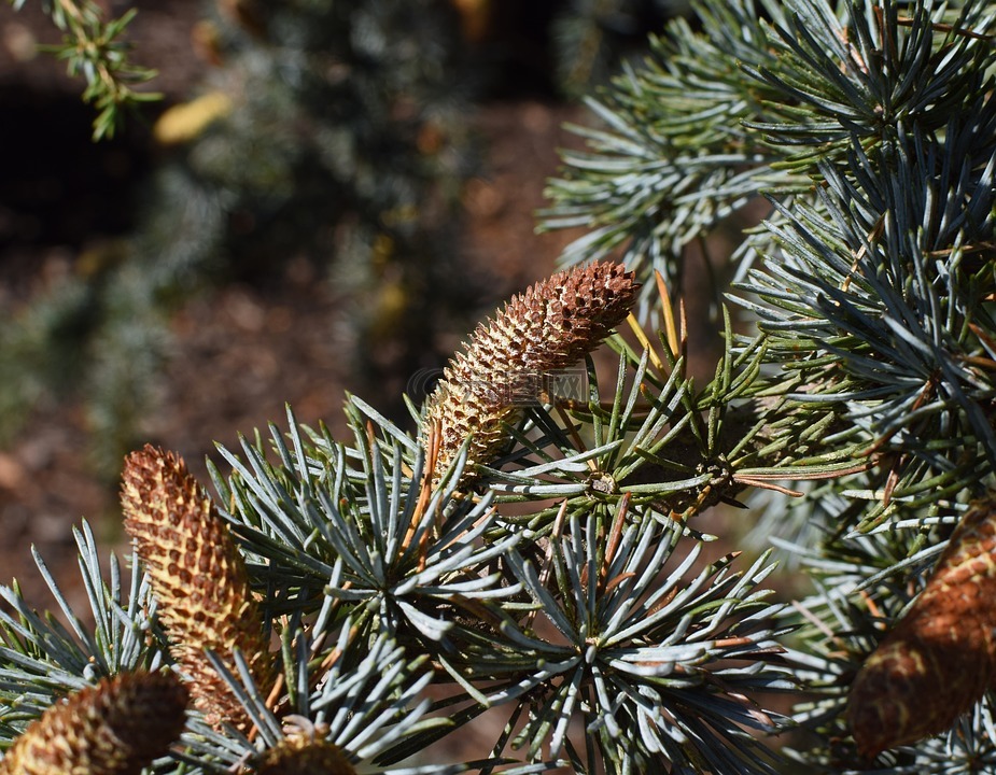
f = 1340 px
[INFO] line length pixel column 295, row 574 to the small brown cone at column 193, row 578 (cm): 2.3
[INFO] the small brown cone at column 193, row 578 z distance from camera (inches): 8.1
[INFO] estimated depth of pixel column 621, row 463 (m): 0.239
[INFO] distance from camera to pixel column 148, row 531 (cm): 20.9
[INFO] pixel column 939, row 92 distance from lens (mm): 238
